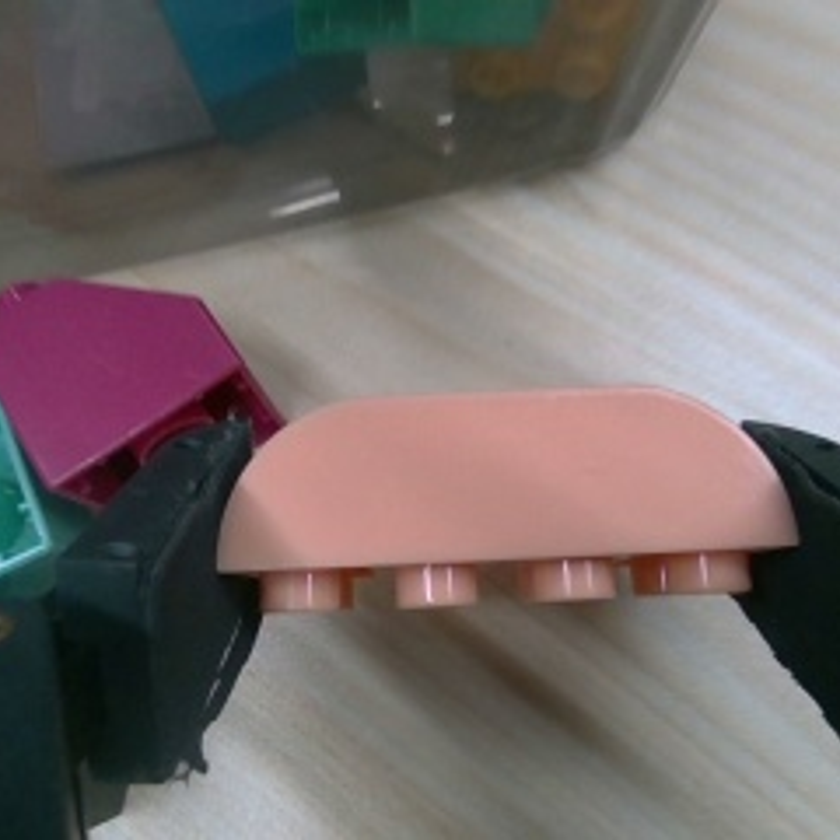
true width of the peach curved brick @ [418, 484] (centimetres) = 1.6
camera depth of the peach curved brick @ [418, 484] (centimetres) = 7.3
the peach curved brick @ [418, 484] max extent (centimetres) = 5.4
